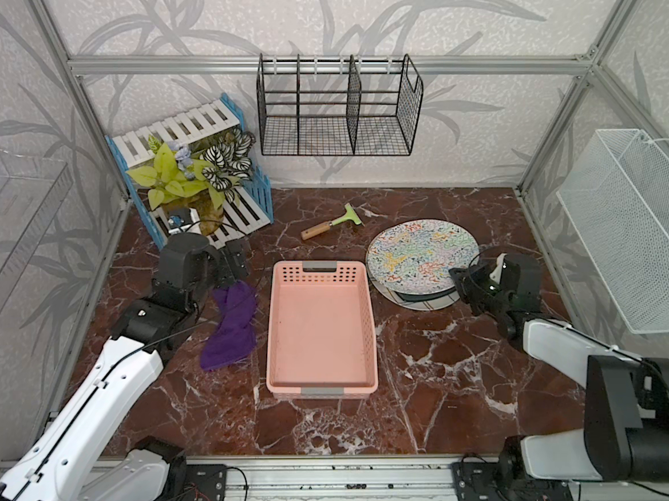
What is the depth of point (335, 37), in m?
0.939
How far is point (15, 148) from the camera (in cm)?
82.7
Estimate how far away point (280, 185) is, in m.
1.250
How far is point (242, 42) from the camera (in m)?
0.943
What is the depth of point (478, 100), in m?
1.067
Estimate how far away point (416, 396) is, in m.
0.855
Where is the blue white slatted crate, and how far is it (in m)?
(127, 147), 0.926 m
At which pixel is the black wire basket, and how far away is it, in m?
(305, 106), 1.076 m
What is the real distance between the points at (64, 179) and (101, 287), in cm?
37.3
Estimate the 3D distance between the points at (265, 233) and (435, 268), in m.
0.449
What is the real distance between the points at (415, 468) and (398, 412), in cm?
9.9
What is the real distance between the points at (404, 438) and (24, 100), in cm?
100.7
